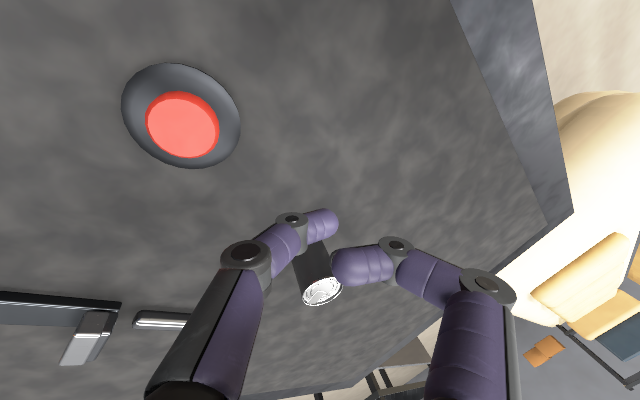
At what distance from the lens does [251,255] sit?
8.6 cm

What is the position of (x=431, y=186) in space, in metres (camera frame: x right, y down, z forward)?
(0.183, -0.022, 0.370)

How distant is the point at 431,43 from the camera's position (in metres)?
0.238

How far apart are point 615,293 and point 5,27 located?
4.306 meters

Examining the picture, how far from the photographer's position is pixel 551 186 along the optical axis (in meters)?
0.516

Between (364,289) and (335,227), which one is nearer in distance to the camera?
(335,227)

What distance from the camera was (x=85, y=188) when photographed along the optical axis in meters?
0.209

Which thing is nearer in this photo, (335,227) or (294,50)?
(335,227)

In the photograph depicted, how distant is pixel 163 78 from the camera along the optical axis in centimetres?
17.6

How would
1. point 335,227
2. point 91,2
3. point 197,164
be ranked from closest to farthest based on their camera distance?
point 335,227 → point 91,2 → point 197,164

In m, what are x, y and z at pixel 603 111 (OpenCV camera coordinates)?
(0.975, -0.304, 0.773)

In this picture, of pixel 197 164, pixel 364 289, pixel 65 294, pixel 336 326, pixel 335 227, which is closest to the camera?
pixel 335 227

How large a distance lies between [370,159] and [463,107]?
143mm

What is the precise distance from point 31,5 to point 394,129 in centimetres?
31.2

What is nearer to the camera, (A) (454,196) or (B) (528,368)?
(A) (454,196)

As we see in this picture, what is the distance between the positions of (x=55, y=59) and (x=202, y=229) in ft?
0.599

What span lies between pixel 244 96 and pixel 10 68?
152 millimetres

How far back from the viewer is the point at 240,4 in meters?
0.173

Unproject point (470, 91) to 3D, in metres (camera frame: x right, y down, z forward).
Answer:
(0.194, -0.140, 0.289)

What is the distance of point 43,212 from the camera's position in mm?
208

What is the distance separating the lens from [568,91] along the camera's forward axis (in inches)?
64.69

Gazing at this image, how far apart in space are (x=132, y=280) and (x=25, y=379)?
0.776 feet

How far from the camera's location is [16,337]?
0.896 ft
